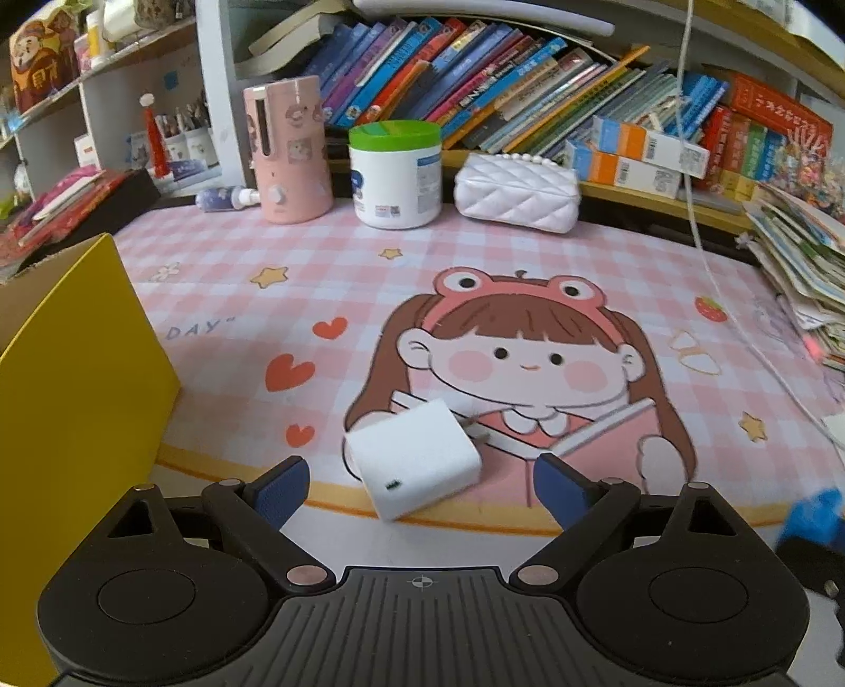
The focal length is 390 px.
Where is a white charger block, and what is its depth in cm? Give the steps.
Pixel: (412, 458)
Edge pixels: (362, 479), (466, 435)
Apparent size = √((466 − 362)² + (479 − 435)²) = 113 px
Physical size ≈ 5.1 cm
Distance = focal length × physical size ÷ apparent size = 390 × 5.1 ÷ 113 = 17.6 cm
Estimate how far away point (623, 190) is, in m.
0.40
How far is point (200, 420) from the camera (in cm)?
21.6
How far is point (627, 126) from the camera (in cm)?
35.1
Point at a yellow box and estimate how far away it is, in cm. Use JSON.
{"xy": [89, 382], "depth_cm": 14.0}
